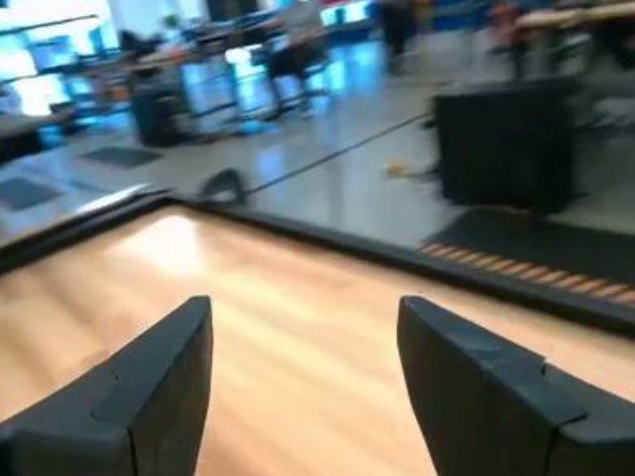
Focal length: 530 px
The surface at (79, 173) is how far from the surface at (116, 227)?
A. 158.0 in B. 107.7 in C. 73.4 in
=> A. 158.0 in
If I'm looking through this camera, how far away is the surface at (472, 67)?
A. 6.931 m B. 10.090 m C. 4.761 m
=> C. 4.761 m
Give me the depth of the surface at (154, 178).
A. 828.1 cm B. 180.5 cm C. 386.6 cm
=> C. 386.6 cm
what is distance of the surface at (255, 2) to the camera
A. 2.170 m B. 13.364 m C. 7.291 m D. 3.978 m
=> D. 3.978 m
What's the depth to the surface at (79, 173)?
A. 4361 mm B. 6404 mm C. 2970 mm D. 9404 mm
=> A. 4361 mm
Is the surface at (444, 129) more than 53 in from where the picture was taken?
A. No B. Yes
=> B. Yes
